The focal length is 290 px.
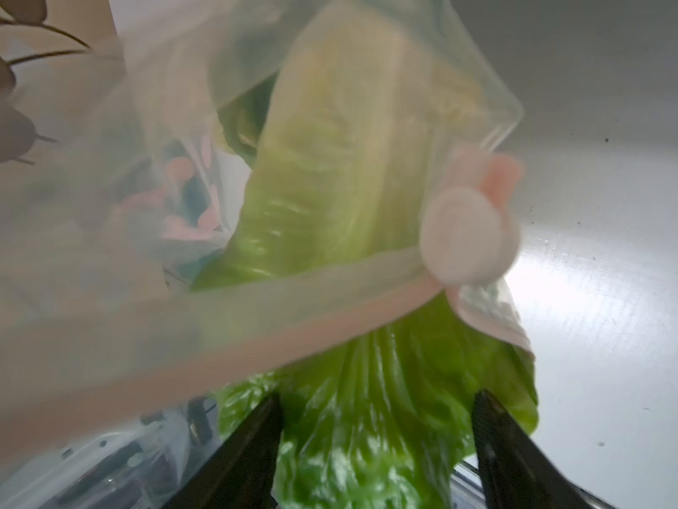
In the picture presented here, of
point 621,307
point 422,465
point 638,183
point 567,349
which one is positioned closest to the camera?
point 422,465

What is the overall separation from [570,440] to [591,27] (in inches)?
10.13

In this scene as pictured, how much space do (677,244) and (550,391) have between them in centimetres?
12.3

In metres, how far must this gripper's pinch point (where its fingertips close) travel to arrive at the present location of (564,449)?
0.220

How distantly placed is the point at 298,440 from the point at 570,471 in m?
0.251

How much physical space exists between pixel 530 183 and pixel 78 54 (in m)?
0.671

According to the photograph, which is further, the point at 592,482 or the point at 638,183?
the point at 592,482

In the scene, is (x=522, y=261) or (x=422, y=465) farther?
(x=522, y=261)

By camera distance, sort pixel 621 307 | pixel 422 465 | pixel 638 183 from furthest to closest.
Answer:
pixel 621 307 > pixel 638 183 > pixel 422 465

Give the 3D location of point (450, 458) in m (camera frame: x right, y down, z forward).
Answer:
(0.036, 0.060, 0.088)

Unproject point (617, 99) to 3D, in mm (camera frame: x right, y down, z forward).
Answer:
(145, -75, 131)

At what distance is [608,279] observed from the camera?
0.156 m

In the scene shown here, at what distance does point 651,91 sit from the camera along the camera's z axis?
12.2cm

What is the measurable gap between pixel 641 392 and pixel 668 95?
0.165 meters

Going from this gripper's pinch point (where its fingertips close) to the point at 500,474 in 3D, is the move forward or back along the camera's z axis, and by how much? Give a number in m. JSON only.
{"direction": "back", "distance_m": 0.020}

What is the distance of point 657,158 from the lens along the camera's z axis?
0.128 meters

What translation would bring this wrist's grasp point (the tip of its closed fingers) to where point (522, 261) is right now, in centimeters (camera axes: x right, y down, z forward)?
(11.6, -4.4, 8.9)

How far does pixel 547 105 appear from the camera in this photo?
150 mm

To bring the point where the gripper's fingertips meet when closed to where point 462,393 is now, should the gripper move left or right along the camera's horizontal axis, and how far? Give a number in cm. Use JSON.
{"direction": "right", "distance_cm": 2.8}

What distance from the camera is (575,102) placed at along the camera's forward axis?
14.2 cm

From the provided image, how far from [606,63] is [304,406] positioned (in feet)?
0.672

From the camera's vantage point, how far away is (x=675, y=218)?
0.130 metres

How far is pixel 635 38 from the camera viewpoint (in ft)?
0.396

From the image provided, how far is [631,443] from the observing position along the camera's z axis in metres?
0.175

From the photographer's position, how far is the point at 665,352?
0.149 metres

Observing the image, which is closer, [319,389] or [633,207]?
[319,389]

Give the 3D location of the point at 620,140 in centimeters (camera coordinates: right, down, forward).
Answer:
(15.1, -5.7, 13.5)
